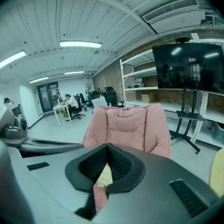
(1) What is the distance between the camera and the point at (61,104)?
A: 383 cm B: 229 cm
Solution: B
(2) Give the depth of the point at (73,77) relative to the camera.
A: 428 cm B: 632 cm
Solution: A
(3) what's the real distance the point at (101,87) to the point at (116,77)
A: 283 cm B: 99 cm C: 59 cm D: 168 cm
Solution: D
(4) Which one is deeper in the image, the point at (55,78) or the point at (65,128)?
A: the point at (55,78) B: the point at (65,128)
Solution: A
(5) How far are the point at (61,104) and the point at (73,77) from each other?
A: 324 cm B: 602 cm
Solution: A
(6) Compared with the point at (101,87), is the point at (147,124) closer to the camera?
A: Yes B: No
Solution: A
